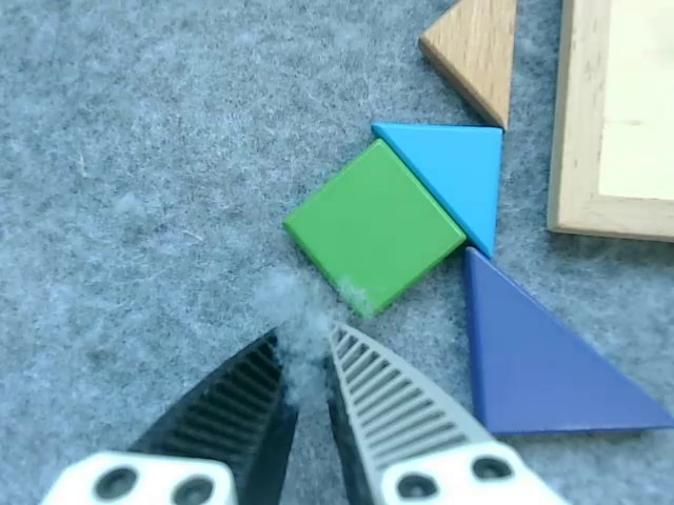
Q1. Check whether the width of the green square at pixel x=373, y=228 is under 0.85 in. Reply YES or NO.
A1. NO.

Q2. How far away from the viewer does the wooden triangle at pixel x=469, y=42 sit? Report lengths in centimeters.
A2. Roughly 12.2 cm.

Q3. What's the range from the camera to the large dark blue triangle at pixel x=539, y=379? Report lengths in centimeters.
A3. Roughly 11.5 cm.

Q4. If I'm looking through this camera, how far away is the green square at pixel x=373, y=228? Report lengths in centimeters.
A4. Roughly 12.1 cm.

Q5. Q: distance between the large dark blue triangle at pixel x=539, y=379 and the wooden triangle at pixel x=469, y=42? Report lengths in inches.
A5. Roughly 3.4 in.

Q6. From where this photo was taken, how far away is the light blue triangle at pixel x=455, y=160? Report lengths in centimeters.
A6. Roughly 12.1 cm.

